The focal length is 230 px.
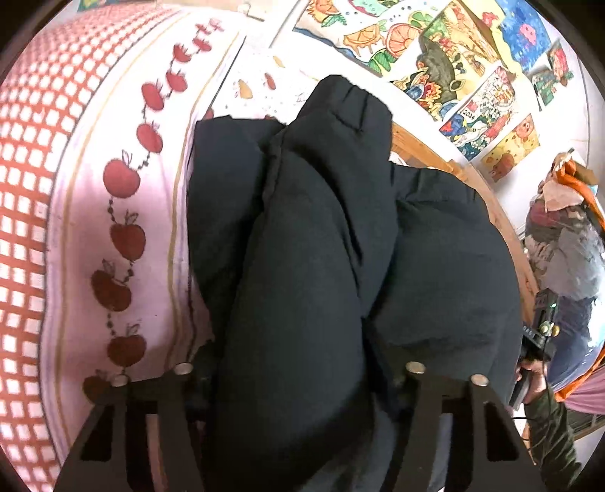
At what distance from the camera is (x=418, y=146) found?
21.87 inches

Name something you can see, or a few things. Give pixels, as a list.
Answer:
- black jacket (340, 235)

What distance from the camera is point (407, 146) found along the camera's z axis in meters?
0.557

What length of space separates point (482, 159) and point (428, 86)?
46.2 centimetres

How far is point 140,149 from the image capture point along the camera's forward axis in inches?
2.92

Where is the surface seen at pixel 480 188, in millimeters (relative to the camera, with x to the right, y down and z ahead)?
(641, -266, 608)

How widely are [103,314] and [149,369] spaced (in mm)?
31

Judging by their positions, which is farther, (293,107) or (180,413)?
(293,107)

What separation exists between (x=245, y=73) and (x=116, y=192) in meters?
0.151

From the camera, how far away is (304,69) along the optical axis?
1.309ft

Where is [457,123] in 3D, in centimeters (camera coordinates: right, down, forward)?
(51.8, -46.1, 52.8)

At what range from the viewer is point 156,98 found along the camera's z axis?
7.9cm

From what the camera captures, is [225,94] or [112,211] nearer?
[112,211]

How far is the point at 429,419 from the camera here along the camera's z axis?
0.144 feet

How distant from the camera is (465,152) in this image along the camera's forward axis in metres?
0.639

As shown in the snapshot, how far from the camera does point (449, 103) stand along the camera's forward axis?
46.9cm

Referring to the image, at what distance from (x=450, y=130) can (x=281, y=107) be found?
2.339 feet

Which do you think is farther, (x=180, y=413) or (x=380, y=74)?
(x=380, y=74)
